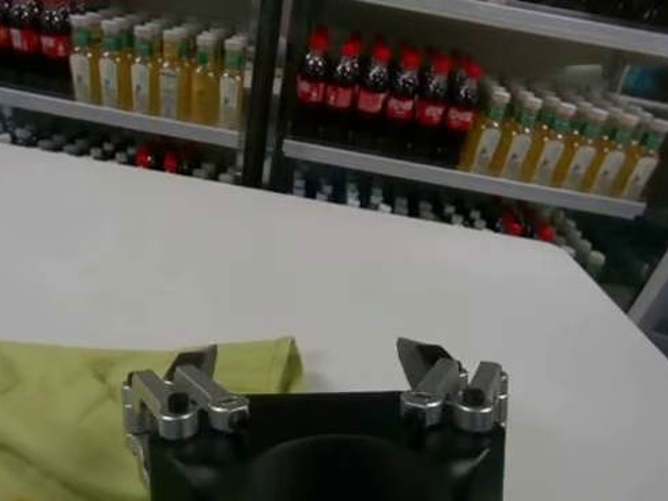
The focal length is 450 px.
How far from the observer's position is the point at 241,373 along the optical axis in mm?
314

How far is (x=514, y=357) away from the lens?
0.412 m

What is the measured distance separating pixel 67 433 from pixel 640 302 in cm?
117.5

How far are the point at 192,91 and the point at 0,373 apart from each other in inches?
36.06

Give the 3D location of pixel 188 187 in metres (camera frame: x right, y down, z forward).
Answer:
(-0.193, -0.083, 0.582)

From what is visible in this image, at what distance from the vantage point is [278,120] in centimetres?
104.3

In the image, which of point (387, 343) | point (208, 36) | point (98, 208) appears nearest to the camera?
point (387, 343)

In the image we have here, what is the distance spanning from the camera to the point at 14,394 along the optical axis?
26.6 cm

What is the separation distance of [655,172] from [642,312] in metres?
0.338

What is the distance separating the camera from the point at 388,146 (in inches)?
43.53

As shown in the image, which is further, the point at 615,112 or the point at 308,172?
the point at 308,172

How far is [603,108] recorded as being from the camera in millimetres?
1107

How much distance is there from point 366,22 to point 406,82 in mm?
302

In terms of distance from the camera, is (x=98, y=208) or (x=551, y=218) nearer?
(x=98, y=208)

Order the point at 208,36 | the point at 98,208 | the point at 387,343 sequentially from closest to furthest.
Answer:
the point at 387,343, the point at 98,208, the point at 208,36

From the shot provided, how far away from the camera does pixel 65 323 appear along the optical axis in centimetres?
33.3

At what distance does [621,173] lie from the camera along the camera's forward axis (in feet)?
3.646

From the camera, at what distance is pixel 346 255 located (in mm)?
511

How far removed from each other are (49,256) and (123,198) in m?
0.141

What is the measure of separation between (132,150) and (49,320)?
103.8 cm

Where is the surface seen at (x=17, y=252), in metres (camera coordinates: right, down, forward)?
(-0.294, 0.002, 0.395)

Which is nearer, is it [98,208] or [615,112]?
[98,208]

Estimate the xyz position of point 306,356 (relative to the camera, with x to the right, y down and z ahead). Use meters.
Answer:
(-0.022, 0.084, 0.358)
